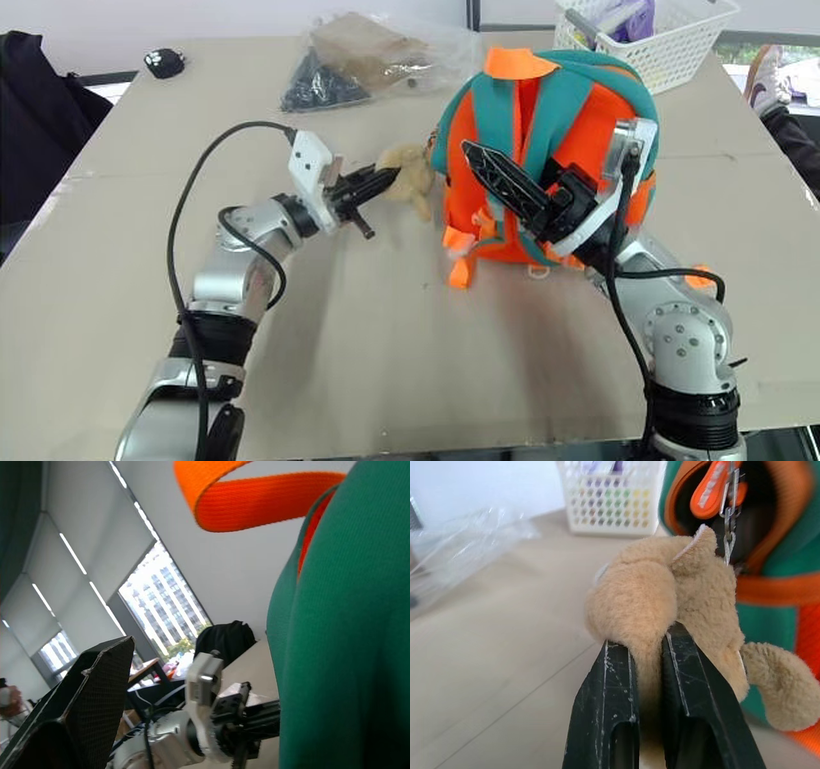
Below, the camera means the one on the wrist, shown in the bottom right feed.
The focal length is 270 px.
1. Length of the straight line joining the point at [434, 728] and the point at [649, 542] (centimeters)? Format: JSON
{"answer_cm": 18.5}
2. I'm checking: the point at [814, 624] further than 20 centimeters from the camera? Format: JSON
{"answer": false}
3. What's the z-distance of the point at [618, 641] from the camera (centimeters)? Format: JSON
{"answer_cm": 7.3}
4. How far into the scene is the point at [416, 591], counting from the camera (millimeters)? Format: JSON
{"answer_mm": 283}
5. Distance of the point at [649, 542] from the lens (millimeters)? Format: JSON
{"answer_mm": 100}
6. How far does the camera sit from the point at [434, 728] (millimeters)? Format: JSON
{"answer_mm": 179}
